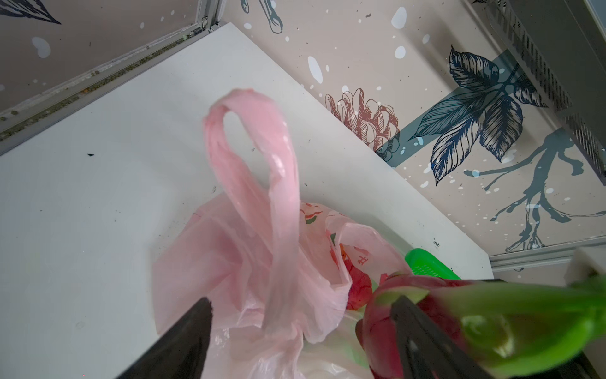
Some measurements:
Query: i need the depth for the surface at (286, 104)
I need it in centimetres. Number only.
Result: 50.5
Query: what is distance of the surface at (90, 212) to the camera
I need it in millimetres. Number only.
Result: 238
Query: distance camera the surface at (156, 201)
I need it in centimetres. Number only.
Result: 27.8
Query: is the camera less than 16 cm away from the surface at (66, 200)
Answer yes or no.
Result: no
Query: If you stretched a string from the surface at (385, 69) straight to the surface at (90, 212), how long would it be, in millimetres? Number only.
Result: 589
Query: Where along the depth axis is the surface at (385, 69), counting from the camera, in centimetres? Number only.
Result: 50.7
